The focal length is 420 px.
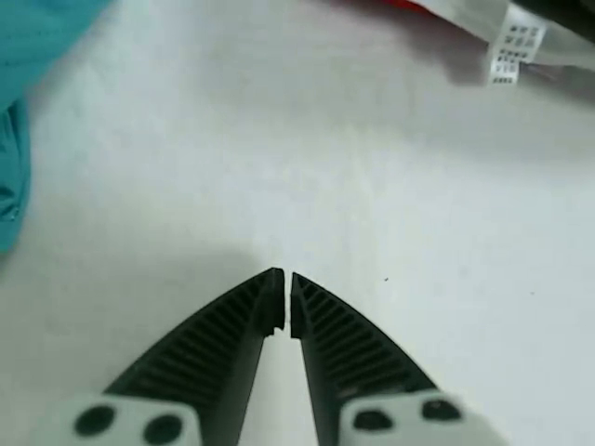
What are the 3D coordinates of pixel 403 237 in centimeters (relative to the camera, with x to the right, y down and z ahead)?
(3.4, 0.5, 14.7)

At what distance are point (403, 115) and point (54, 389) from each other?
0.474ft

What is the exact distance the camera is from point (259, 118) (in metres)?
0.144

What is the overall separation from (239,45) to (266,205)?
2.21 inches

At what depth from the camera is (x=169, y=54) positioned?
0.142 m

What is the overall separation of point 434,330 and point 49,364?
0.124 metres

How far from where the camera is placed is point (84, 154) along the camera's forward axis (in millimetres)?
135

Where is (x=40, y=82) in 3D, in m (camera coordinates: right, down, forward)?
(-0.085, -0.045, 0.135)

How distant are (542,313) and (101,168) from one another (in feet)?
0.525

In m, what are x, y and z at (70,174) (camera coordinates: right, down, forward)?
(-0.075, -0.016, 0.133)

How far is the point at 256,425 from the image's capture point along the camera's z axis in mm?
134

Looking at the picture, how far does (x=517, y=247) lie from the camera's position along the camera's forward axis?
0.153 metres

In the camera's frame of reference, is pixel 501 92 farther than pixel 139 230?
Yes

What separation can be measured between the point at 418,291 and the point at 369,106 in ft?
0.222

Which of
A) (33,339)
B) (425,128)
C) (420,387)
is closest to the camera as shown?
(420,387)

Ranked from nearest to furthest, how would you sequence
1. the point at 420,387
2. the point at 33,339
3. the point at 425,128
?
the point at 420,387 → the point at 33,339 → the point at 425,128

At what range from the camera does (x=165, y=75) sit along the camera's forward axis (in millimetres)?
141

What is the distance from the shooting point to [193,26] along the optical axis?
143mm

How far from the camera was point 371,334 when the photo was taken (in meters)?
0.100

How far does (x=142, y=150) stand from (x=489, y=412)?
14.7cm

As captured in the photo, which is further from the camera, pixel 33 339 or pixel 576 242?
pixel 576 242

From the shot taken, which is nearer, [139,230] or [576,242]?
[139,230]

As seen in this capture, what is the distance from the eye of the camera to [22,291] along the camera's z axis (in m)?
0.128
